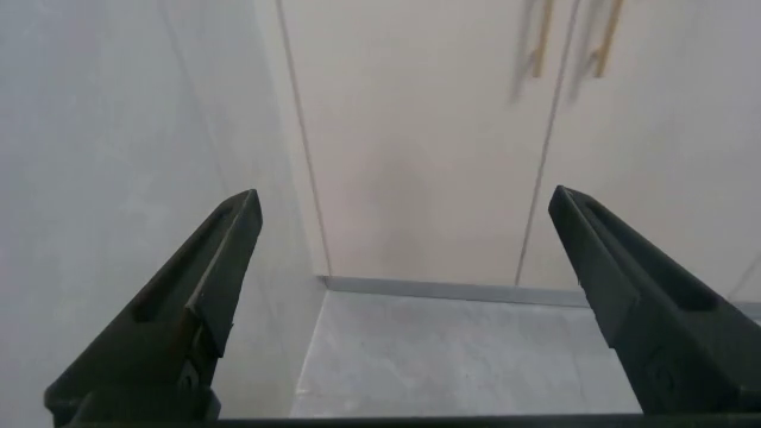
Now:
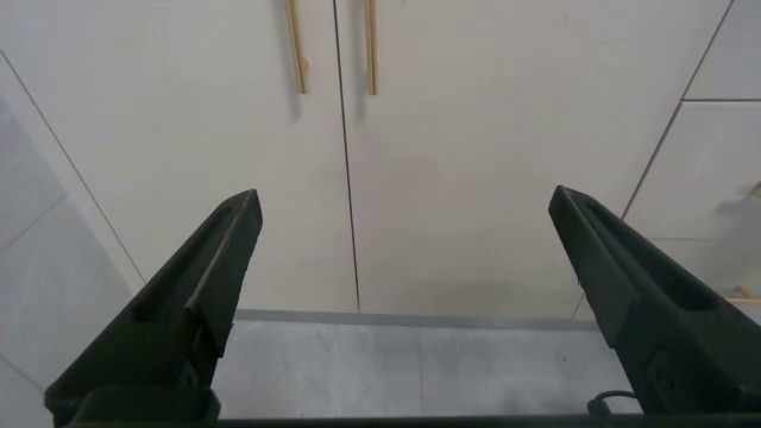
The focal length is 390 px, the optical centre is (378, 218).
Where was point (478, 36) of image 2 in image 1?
[699, 31]
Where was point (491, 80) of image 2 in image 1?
[700, 70]
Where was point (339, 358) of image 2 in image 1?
[489, 329]
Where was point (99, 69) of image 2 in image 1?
[356, 60]
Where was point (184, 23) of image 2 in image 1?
[446, 22]
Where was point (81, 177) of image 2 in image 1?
[303, 154]
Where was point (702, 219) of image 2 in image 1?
out of view
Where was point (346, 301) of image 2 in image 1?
[500, 276]
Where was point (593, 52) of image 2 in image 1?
out of view
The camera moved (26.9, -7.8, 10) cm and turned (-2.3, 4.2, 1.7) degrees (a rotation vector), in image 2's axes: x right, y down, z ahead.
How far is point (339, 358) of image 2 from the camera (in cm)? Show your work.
Match in image 1: (489, 329)
Lens distortion: small
With the camera's turn undone = (489, 329) rotated by (2.3, -4.2, -1.7) degrees = (461, 308)
Shift in x = 461 − 339 = 122 px
Pixels from centre = 461 − 378 = 83 px
Depth = (focal length × move right − pixels from centre × move ahead) / shift = (390 × 26.9 − 83 × 10) / 122 = (10491 − 830) / 122 = 9661 / 122 = 79.2 cm
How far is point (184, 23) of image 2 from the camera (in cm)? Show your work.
Match in image 1: (446, 22)
Lens distortion: small
With the camera's turn undone = (446, 22) rotated by (2.3, -4.2, -1.7) degrees = (412, 2)
Shift in x = 412 − 184 = 228 px
Pixels from centre = 412 − 378 = 34 px
Depth = (focal length × move right − pixels from centre × move ahead) / shift = (390 × 26.9 − 34 × 10) / 228 = (10491 − 340) / 228 = 10151 / 228 = 44.5 cm
